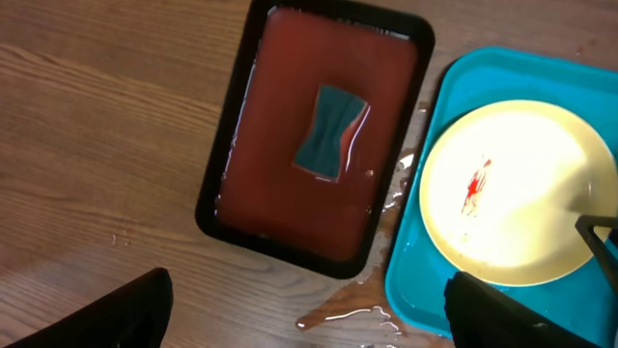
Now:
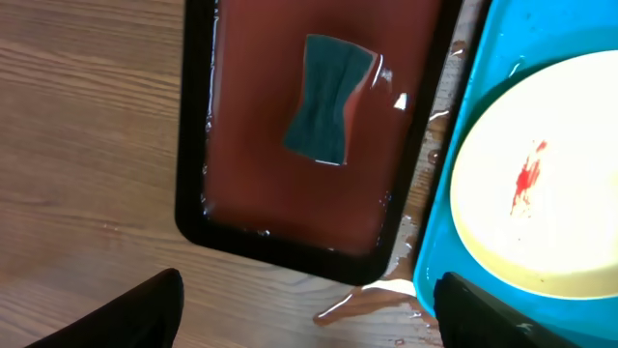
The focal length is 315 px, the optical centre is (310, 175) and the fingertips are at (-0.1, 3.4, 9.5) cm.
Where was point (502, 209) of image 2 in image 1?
[456, 208]
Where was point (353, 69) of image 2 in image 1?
[350, 111]
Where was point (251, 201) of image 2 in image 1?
[257, 207]
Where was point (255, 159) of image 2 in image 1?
[266, 173]
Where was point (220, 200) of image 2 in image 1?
[231, 204]
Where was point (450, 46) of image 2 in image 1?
[417, 104]
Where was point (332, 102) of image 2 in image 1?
[333, 133]
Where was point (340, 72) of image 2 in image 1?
[341, 112]
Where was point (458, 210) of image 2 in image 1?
[426, 208]
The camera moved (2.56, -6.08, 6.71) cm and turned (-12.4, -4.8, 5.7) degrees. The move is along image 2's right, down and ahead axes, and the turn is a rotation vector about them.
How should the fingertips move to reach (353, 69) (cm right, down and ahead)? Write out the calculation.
In image 1: (350, 111)
Lens distortion: small
Corrected for the turn = (350, 111) rotated by (12.4, 4.8, -5.7) degrees = (370, 29)
Parallax in y = 29 − 69 = -40 px
Pixels from centre = 29 − 175 = -146 px
Depth = (focal length × move down − pixels from centre × move ahead) / parallax = (315 × (-6.08) − (-146) × 6.71) / (-40) = (-1915.2 − (-979.66)) / (-40) = -935.54 / (-40) = 23.4 cm
Right of the camera = (x − centre x) × depth / focal length = (353 − 310) × 23.4 / 315 = 3.2 cm
Down from the camera = (y − centre y) × depth / focal length = (69 − 175) × 23.4 / 315 = -7.9 cm
From the fingertips = (right, down, depth) − fingertips = (3.2, -7.9, 23.4) − (-0.1, 3.4, 9.5) = (3.3, -11.3, 13.9) cm
If I closed now, would that point be between the fingertips? no
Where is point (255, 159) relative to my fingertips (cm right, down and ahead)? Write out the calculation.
In image 1: (266, 173)
Lens distortion: small
Corrected for the turn = (266, 173) rotated by (12.4, 4.8, -5.7) degrees = (289, 107)
Parallax in y = 107 − 159 = -52 px
Pixels from centre = 107 − 175 = -68 px
Depth = (focal length × move down − pixels from centre × move ahead) / parallax = (315 × (-6.08) − (-68) × 6.71) / (-52) = (-1915.2 − (-456.28)) / (-52) = -1458.92 / (-52) = 28.1 cm
Right of the camera ≈ -5.0 cm
Down from the camera ≈ -1.3 cm
From the fingertips = (right, down, depth) − fingertips = (-5.0, -1.3, 28.1) − (-0.1, 3.4, 9.5) = (-4.9, -4.7, 18.6) cm
If I closed now, would that point be between the fingertips? no
